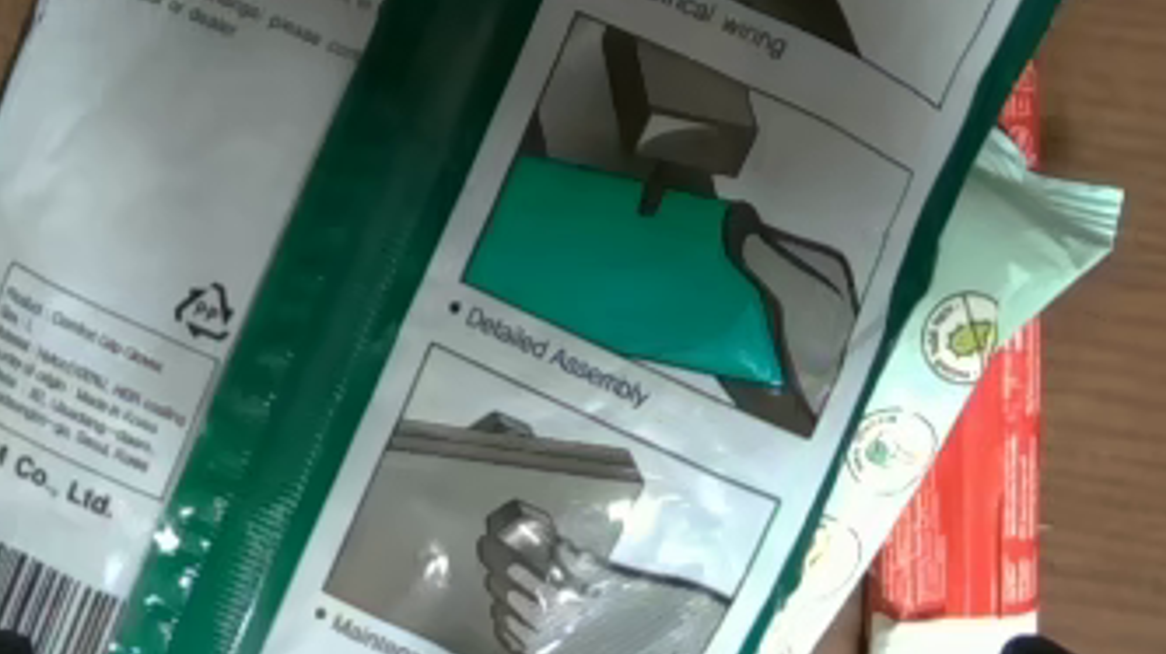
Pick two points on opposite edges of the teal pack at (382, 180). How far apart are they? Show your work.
Real size ≈ 12.7 cm
Edges: (34, 15), (859, 406)
Apparent size = √((859 − 34)² + (406 − 15)²) = 913 px
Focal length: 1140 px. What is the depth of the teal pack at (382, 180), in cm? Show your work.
Depth = focal length × real size / apparent size = 1140 × 12.7 / 913 = 15.9 cm
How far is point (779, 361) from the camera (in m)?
0.147
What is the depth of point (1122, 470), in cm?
19.3
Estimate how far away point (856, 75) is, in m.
0.145
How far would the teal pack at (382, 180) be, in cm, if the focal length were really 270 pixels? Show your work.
Depth = focal length × real size / apparent size = 270 × 12.7 / 913 = 3.8 cm
